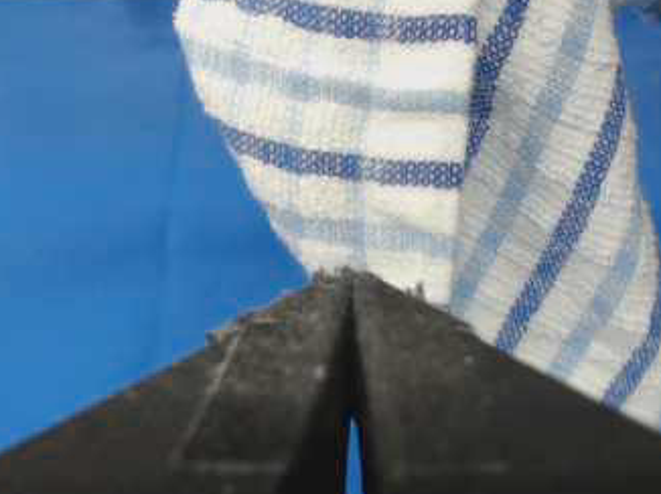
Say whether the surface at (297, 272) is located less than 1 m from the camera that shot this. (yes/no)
yes
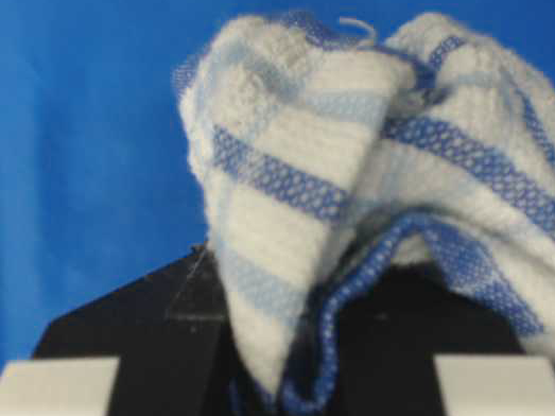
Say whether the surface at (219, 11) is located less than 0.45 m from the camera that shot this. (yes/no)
yes
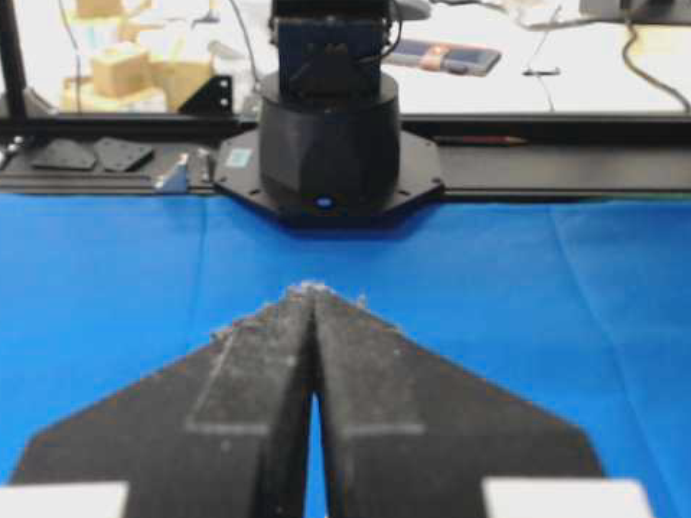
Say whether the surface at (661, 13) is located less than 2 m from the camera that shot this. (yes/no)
yes
